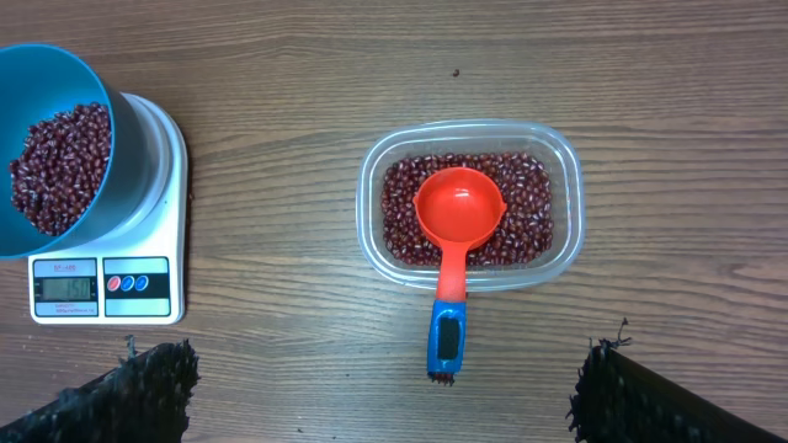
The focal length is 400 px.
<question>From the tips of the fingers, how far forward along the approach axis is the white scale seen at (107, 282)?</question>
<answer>Measured along the approach axis, the fingertips are short of the white scale seen at (107, 282) by 9.4 inches.</answer>
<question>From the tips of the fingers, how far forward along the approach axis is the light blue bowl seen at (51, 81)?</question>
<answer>Measured along the approach axis, the fingertips are short of the light blue bowl seen at (51, 81) by 11.4 inches.</answer>
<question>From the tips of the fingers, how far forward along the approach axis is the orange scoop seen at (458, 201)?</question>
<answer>Measured along the approach axis, the fingertips are short of the orange scoop seen at (458, 201) by 8.6 inches.</answer>
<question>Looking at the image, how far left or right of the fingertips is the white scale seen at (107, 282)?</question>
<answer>The left-right offset of the white scale seen at (107, 282) with respect to the end effector is 10.5 inches left.</answer>
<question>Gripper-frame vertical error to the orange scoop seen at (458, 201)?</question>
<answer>The up/down move of the end effector in its own frame that lines it up with the orange scoop seen at (458, 201) is 1.8 inches down.</answer>
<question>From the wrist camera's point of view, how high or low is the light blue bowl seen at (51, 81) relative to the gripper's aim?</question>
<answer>The TCP, moving up or down in the tool frame to center on the light blue bowl seen at (51, 81), needs to go 1.5 inches up.</answer>
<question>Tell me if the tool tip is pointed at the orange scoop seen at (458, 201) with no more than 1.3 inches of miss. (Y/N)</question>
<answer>N</answer>
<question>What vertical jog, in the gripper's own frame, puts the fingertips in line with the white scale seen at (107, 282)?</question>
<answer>The up/down offset of the white scale seen at (107, 282) from the tool axis, in the tool frame, is 5.4 inches down.</answer>
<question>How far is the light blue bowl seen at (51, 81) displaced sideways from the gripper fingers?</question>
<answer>Lining my fingers up with the light blue bowl seen at (51, 81) takes a sideways move of 11.7 inches left.</answer>
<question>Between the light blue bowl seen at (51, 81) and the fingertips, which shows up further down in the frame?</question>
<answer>In the frame, the fingertips appear further down.</answer>
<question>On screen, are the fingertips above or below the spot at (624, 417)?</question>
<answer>The fingertips appear above the spot at (624, 417) in the photo.</answer>
